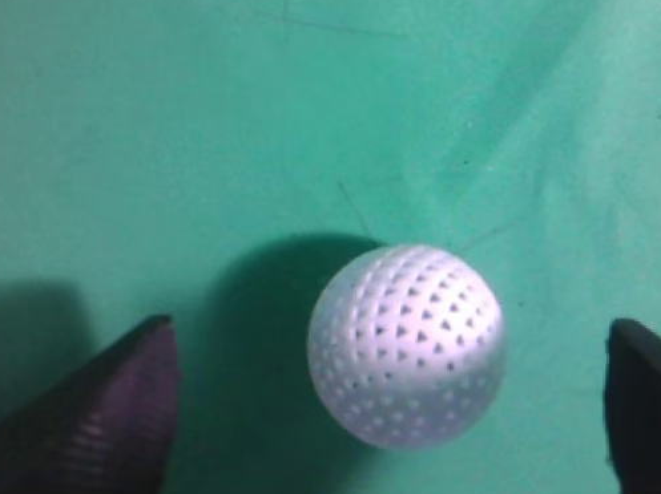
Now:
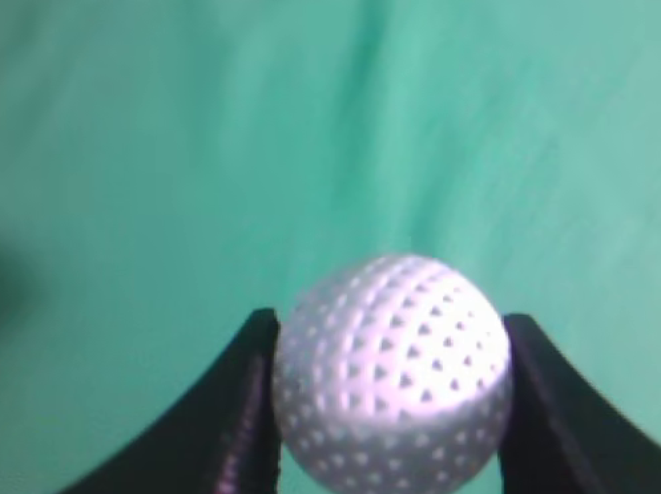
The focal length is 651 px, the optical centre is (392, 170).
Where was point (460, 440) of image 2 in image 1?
moved
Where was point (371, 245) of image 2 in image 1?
out of view
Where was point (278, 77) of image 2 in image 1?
out of view
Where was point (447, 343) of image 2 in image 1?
moved
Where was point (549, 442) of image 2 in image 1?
on the gripper
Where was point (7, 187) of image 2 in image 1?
out of view
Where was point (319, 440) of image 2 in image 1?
moved
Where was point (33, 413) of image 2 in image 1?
out of view
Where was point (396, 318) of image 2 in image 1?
moved
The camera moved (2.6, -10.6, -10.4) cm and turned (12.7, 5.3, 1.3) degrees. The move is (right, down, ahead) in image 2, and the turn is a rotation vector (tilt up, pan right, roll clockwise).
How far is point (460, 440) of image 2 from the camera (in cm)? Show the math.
Same point in image 1: it moved, so can't triangulate
Estimated depth ~ 9.2 cm
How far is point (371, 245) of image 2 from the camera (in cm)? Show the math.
Same point in image 1: out of view, so can't triangulate
Estimated depth ~ 27.3 cm
